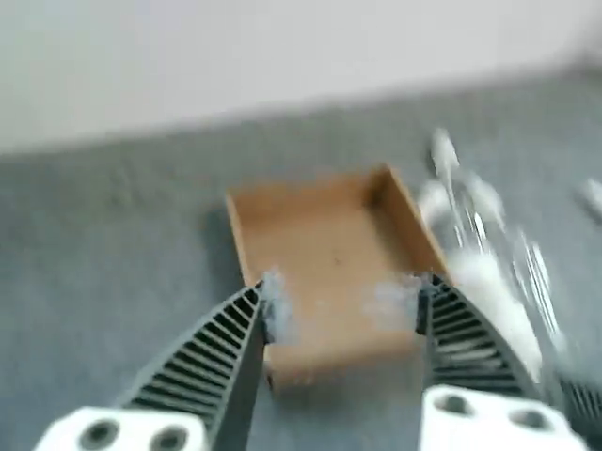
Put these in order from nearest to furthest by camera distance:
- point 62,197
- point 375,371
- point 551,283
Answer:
point 375,371 → point 551,283 → point 62,197

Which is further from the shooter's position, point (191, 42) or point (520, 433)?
point (191, 42)

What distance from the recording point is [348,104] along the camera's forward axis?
51.9cm

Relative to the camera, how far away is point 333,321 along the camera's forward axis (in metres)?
0.339

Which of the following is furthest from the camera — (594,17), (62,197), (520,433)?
(594,17)

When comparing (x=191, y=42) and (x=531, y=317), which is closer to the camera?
(x=531, y=317)

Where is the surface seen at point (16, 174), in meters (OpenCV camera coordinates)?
(-0.289, -0.052, 0.433)

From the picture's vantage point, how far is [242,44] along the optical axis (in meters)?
0.429

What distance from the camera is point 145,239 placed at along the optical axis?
1.272ft

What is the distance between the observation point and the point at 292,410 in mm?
298

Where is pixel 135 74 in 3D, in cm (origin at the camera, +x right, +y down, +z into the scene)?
(-16.1, -14.8, 41.8)

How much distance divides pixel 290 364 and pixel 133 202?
230mm

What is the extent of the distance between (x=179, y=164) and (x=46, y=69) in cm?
14.3

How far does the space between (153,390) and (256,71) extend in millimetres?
419

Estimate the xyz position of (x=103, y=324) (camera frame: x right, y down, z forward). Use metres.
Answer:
(-0.154, 0.078, 0.335)

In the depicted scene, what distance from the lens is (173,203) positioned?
415 mm

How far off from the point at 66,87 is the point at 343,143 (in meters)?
0.283

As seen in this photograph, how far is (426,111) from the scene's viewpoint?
0.516 metres

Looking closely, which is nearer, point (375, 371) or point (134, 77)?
point (375, 371)

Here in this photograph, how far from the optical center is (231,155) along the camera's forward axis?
45.9 centimetres

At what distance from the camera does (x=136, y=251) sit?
379 mm

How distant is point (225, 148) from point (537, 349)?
0.348 metres

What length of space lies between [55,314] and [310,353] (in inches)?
8.07
